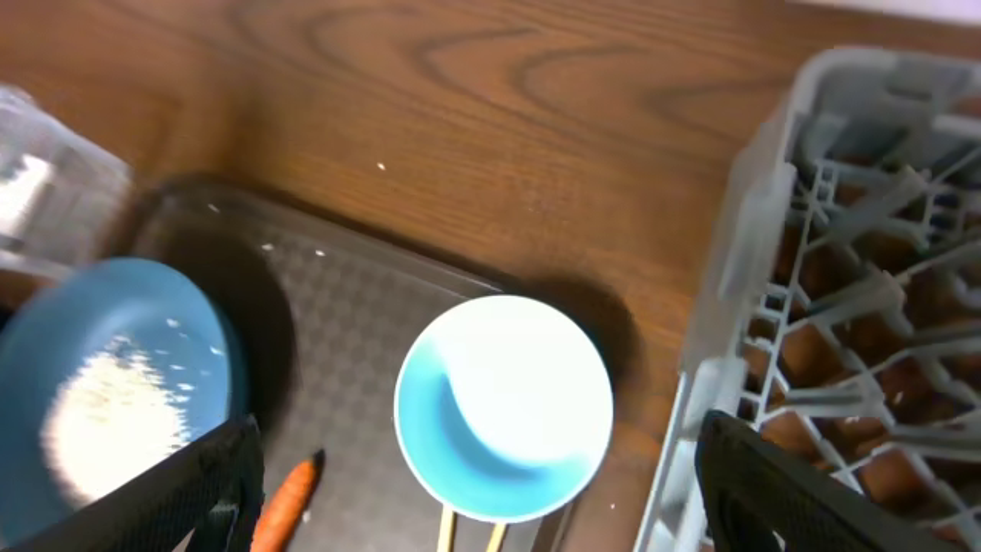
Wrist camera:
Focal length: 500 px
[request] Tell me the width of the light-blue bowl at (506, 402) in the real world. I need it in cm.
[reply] around 11.9 cm
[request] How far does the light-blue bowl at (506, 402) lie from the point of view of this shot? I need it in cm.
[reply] around 31.6 cm
